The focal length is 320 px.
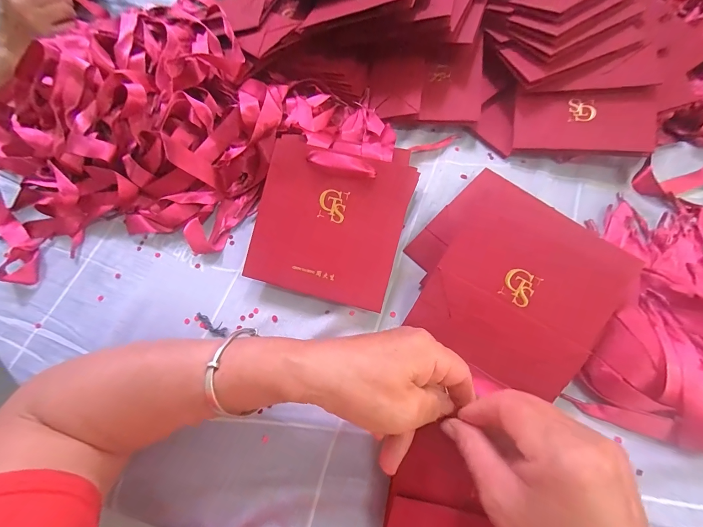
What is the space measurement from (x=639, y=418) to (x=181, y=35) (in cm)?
64.6

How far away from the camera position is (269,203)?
30.6 centimetres

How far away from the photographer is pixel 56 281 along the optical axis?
337mm

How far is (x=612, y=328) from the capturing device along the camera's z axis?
274 millimetres

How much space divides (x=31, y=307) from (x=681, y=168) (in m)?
0.746

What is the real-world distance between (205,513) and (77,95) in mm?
438

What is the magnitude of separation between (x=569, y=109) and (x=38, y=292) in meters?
0.621

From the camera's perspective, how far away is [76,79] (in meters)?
0.344

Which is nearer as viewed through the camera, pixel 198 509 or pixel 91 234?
pixel 198 509

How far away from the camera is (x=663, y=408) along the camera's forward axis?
25.4cm

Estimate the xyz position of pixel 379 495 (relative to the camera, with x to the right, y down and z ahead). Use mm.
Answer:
(22, 181, 246)

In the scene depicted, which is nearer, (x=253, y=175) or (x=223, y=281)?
(x=223, y=281)

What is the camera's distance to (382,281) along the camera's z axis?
29.8 centimetres

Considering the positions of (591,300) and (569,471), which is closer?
(569,471)

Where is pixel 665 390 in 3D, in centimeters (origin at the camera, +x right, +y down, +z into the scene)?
(24.7, 10.0, 24.9)

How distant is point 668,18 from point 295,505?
0.655 metres

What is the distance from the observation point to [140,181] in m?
0.356

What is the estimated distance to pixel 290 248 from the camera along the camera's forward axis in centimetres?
30.2

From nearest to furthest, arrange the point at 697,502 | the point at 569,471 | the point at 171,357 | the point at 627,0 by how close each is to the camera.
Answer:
the point at 569,471, the point at 171,357, the point at 697,502, the point at 627,0

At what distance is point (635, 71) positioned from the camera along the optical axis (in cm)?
36.1

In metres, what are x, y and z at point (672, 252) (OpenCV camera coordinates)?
(0.310, -0.010, 0.305)

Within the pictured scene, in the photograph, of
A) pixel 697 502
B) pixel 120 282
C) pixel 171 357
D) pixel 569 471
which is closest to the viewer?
pixel 569 471

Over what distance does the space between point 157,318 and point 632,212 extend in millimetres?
509
